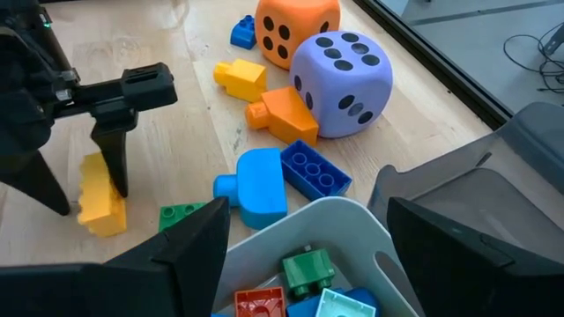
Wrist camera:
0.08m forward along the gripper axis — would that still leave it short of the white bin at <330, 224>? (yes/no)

no

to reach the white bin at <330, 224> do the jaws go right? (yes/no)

yes

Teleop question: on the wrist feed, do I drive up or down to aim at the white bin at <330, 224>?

Down from the camera's view.

